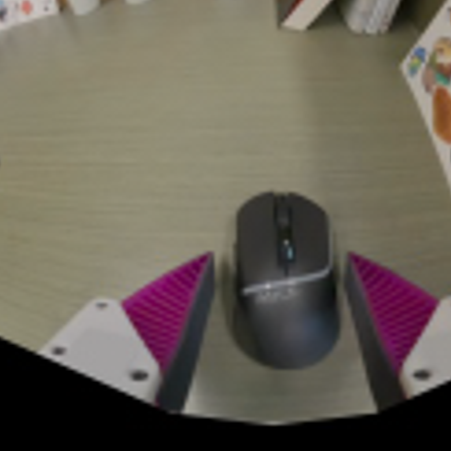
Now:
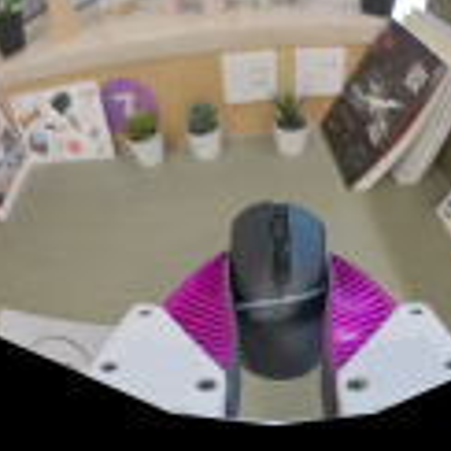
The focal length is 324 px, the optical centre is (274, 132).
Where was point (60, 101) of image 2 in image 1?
out of view
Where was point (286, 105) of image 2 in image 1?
out of view
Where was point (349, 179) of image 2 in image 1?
[282, 15]
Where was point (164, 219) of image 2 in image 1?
[68, 54]
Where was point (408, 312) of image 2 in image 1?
on the gripper
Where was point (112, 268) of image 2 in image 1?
[7, 100]
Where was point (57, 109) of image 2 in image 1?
out of view
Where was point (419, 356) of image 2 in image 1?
on the gripper
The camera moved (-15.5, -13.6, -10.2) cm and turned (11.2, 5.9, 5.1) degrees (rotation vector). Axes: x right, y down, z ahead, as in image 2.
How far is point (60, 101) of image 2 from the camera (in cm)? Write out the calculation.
Match in image 1: out of view, so can't triangulate
Depth: about 47.8 cm
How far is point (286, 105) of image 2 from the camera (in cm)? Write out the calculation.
Match in image 1: out of view, so can't triangulate
Depth: about 51.2 cm
